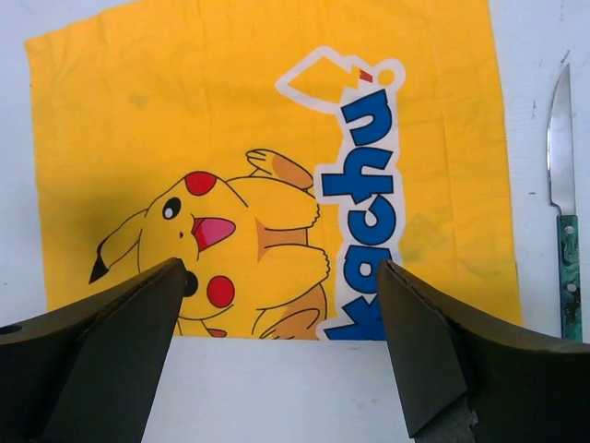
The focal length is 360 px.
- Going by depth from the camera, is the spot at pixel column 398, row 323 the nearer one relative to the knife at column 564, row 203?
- yes
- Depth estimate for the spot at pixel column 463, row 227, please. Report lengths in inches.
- Close to 12.4 inches.
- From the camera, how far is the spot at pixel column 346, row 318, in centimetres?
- Roughly 35.1 centimetres from the viewpoint.
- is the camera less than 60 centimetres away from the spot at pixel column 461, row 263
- yes
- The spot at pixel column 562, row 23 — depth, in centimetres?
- I'd say 28.7 centimetres.
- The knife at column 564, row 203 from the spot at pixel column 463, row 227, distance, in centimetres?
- About 7.8 centimetres.
